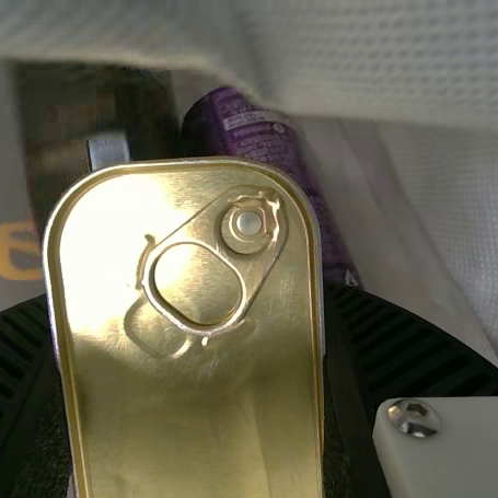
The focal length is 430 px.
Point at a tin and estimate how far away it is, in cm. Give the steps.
Pixel: (198, 362)
Edges: (57, 349), (322, 339)
Size in pixels = √((322 − 57)² + (349 − 339)²) = 265 px
Real size ≈ 5.3 cm
Distance = focal length × real size / size in pixels = 430 × 5.3 / 265 = 8.6 cm
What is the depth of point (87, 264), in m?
0.084
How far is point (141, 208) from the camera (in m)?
0.084
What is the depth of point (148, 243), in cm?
8.4
